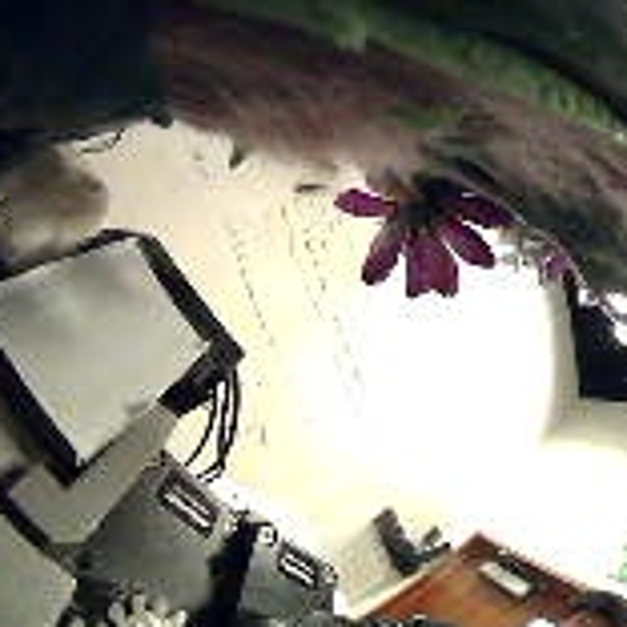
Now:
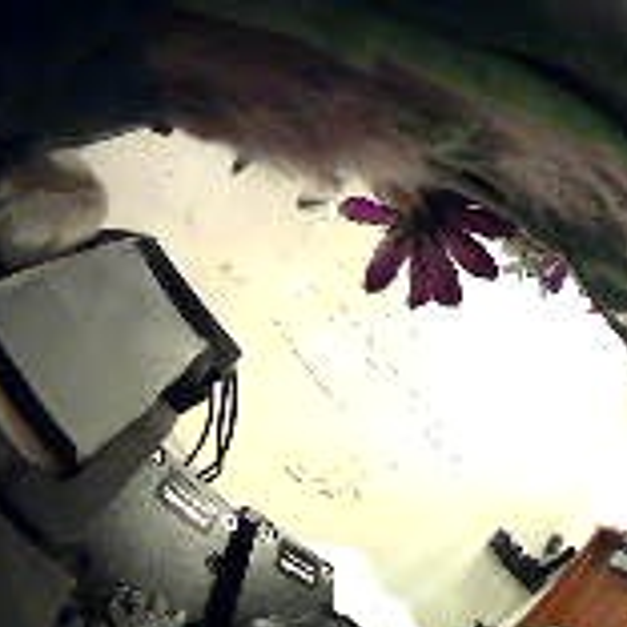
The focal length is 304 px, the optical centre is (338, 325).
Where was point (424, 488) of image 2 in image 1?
[331, 450]
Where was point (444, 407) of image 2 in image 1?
[372, 377]
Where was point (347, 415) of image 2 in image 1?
[277, 356]
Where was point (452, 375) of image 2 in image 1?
[389, 349]
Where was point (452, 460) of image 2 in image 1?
[365, 430]
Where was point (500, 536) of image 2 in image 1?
[386, 515]
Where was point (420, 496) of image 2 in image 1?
[325, 456]
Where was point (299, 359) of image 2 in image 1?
[245, 283]
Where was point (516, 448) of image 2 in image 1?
[426, 436]
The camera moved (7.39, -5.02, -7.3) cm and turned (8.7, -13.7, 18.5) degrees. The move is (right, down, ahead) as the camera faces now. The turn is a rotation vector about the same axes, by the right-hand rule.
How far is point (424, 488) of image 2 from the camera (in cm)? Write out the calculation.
In image 1: (331, 450)
Lens distortion: too large to triangulate
Depth by eye ≈ 107.8 cm
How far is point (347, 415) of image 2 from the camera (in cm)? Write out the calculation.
In image 1: (277, 356)
Lens distortion: small
Without the rotation = (277, 356) rotated by (-8.7, 13.7, -18.5) degrees = (369, 409)
Shift in x = 369 - 347 = 22 px
Pixels from centre = 369 - 338 = 31 px
Depth = (focal length * move right - pixels from centre * move ahead) / shift = (304 * 7.39 - 31 * (-7.3)) / 22 = (2246.56 - (-226.3)) / 22 = 2472.86 / 22 = 112.4 cm
